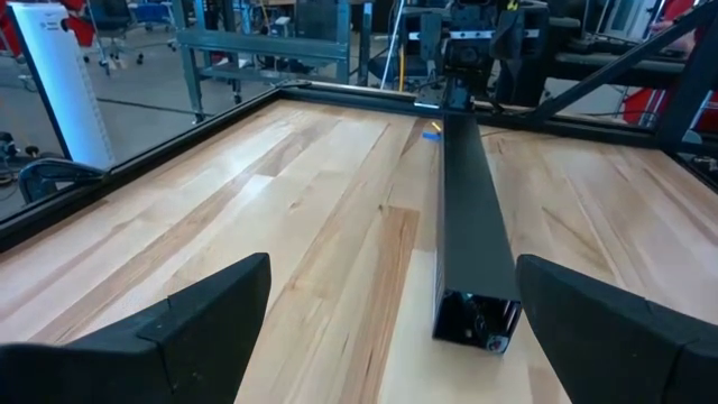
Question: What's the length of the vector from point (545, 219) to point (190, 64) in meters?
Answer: 2.635 m

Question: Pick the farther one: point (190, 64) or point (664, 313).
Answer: point (190, 64)

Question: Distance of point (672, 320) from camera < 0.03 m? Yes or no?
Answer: no

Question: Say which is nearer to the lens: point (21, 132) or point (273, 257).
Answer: point (273, 257)

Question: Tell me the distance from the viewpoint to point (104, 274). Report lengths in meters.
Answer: 0.285 m

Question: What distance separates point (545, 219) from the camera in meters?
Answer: 0.363 m

